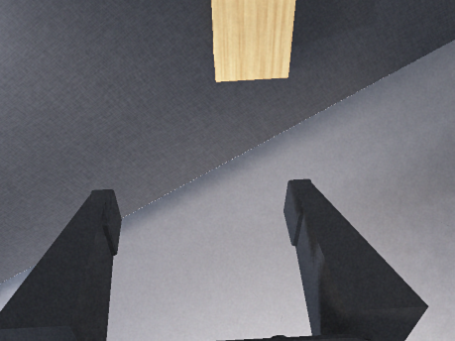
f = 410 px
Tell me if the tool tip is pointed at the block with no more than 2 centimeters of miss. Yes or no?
No
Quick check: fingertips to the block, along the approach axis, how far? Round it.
18 centimeters
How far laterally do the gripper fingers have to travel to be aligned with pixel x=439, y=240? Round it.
22 centimeters right
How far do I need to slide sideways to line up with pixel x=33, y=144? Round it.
17 centimeters left
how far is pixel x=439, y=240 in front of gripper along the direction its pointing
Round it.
11 centimeters
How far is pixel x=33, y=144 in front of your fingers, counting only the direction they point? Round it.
22 centimeters
